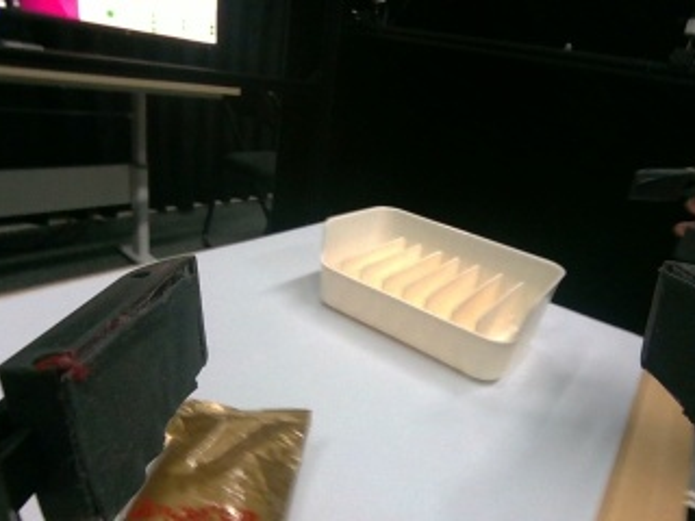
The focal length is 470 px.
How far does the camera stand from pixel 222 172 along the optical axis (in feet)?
8.852

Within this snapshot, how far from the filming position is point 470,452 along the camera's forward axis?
34.6 cm

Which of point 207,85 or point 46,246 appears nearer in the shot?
point 207,85

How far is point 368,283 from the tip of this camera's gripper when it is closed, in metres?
0.365

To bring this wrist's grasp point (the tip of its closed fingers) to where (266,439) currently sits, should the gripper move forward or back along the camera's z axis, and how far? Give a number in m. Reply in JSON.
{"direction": "forward", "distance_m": 0.183}

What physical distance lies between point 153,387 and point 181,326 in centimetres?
1.2

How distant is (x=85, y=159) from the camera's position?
1.938 metres

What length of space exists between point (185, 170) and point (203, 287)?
7.160ft

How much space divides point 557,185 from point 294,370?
86.8 cm

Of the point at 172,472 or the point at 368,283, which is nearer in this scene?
the point at 172,472

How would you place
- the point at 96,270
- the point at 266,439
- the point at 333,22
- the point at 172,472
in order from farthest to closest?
the point at 96,270 > the point at 333,22 > the point at 266,439 > the point at 172,472

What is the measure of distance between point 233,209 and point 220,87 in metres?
1.365

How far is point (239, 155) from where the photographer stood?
2.108 meters

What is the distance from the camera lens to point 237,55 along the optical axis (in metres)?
2.170

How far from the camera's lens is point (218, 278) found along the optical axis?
55.1 cm

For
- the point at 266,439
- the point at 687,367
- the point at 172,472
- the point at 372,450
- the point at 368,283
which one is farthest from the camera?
the point at 368,283

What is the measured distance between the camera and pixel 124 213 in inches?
91.11

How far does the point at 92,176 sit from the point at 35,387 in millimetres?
1967

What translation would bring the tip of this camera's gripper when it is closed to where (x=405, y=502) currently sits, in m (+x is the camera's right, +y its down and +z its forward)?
(0.020, 0.148, 0.186)

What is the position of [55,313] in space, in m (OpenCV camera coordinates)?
(-0.260, 0.048, 0.439)

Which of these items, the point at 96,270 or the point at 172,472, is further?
the point at 96,270

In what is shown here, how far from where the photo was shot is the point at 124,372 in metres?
0.068

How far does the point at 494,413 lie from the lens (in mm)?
391

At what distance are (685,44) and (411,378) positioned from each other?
1.025 meters

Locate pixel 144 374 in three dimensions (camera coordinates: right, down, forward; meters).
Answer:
(-0.030, 0.017, 0.073)

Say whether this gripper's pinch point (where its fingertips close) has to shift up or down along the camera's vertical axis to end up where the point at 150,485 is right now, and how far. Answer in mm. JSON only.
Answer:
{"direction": "down", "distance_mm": 115}

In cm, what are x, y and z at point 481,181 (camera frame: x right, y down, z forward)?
(34.2, -20.2, 118.2)
